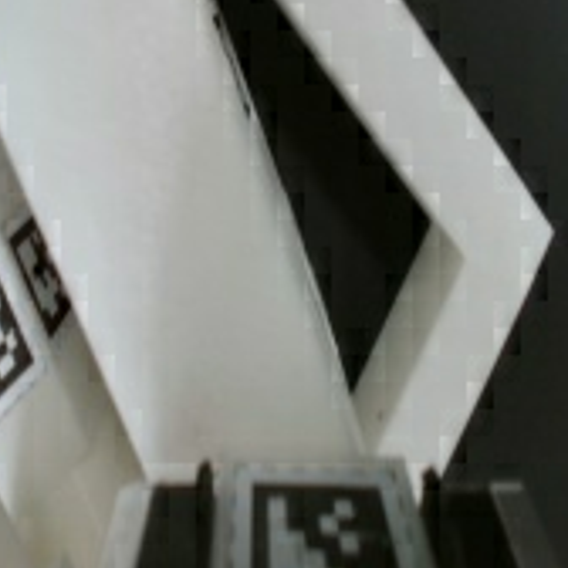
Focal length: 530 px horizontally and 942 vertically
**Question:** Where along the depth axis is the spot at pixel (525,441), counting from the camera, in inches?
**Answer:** That's 8.0 inches.

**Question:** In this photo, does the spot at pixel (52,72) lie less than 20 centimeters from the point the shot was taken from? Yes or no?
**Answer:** Yes.

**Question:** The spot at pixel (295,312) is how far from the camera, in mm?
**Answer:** About 136 millimeters.

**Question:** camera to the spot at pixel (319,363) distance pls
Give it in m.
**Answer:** Around 0.139 meters.

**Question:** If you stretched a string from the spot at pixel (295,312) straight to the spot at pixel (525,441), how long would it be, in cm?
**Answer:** Approximately 11.5 centimeters.

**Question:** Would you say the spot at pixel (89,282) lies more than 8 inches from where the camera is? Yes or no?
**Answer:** No.

